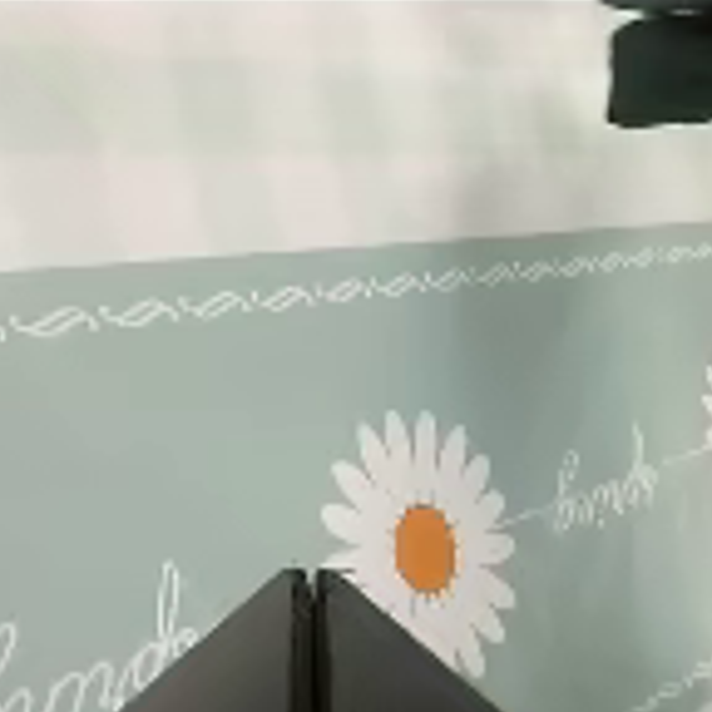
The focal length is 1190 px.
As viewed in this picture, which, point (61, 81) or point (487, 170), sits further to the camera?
point (487, 170)

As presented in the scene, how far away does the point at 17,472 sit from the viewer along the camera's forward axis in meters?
0.371

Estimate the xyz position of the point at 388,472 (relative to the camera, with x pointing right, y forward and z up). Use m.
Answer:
(0.013, 0.490, -0.048)

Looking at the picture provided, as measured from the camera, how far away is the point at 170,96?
1.478 feet

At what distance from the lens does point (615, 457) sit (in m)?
0.612

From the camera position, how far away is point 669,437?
655mm

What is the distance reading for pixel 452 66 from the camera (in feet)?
1.914

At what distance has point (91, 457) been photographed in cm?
39.1

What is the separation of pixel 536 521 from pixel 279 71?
0.767 feet

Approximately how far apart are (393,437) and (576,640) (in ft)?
0.478

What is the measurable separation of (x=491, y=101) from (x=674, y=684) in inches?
12.28

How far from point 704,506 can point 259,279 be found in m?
0.329

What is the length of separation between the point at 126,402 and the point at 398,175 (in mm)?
189

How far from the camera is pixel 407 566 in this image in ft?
1.595

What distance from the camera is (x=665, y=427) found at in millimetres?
654

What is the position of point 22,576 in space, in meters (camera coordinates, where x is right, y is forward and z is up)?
(-0.104, 0.364, -0.068)

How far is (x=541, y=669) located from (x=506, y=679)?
0.083 feet

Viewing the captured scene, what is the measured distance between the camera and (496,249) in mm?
579

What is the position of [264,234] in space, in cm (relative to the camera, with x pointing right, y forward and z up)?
(-3.6, 47.1, 4.8)

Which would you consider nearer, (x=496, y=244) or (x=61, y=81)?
(x=61, y=81)
